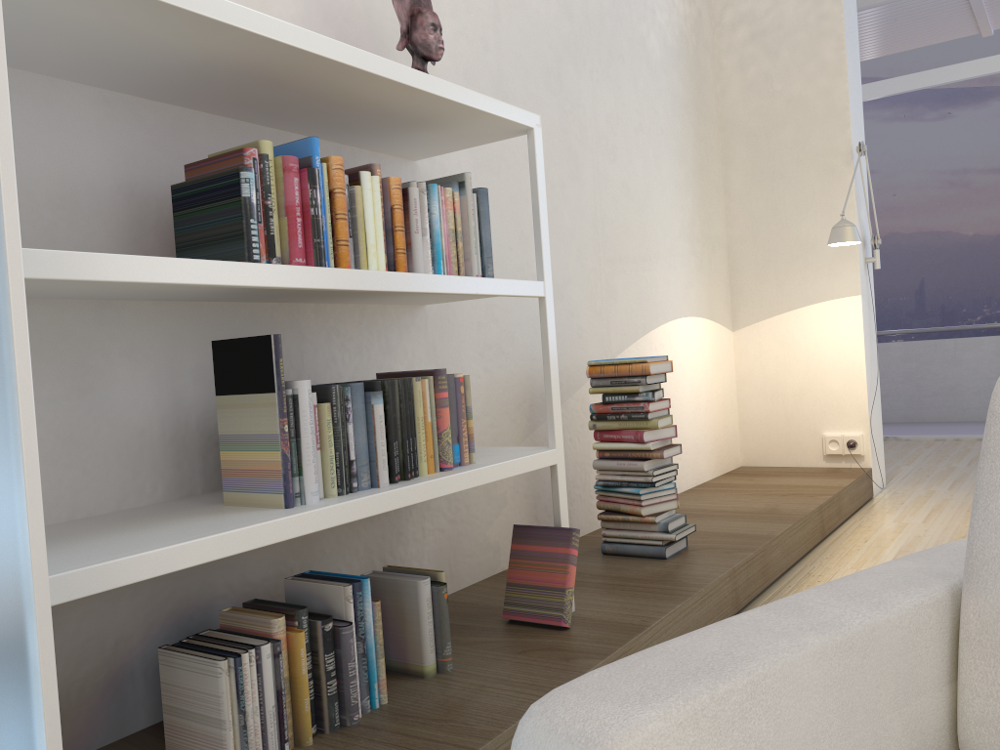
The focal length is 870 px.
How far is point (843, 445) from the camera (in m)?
4.677
